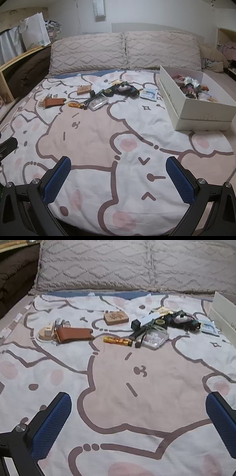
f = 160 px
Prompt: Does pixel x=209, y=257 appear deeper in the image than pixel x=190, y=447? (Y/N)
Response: Y

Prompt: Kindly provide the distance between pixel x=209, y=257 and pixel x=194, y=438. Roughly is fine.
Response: 104 cm

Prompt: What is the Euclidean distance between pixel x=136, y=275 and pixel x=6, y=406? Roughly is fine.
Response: 82 cm

